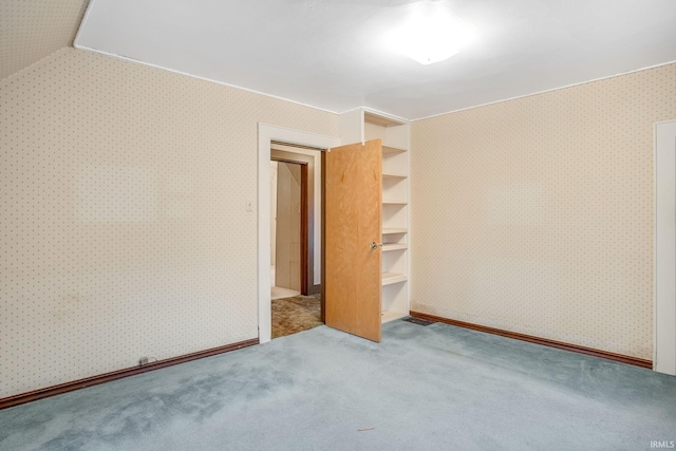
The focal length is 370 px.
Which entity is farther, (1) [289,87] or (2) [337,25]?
(1) [289,87]

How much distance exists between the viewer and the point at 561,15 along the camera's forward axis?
212 cm

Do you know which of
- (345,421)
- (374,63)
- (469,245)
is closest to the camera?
(345,421)

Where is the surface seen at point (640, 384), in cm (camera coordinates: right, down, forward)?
(214, 113, 263)

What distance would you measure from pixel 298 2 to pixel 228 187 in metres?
1.77

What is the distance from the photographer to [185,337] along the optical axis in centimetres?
308

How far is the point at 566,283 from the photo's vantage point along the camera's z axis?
3.36m

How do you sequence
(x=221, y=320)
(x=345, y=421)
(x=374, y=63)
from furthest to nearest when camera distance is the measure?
1. (x=221, y=320)
2. (x=374, y=63)
3. (x=345, y=421)

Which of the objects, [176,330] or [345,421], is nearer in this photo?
[345,421]

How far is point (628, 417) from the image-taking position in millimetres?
2193

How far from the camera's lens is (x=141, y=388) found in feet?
8.43

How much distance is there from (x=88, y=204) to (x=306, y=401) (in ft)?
6.64

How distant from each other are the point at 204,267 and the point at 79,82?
162 cm

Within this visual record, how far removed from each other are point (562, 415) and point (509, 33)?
2.36 m

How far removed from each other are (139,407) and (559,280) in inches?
138

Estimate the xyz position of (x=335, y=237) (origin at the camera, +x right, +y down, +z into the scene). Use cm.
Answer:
(-3, 13, 403)

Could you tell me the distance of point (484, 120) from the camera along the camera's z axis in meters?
3.91

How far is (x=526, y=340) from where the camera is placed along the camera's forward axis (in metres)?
3.58

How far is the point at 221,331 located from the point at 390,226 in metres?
2.38

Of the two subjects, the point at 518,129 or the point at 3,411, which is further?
the point at 518,129

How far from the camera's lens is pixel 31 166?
2.39 m

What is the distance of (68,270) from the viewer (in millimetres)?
2521

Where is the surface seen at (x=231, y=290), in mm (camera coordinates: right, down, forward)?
(-965, 595, 3371)
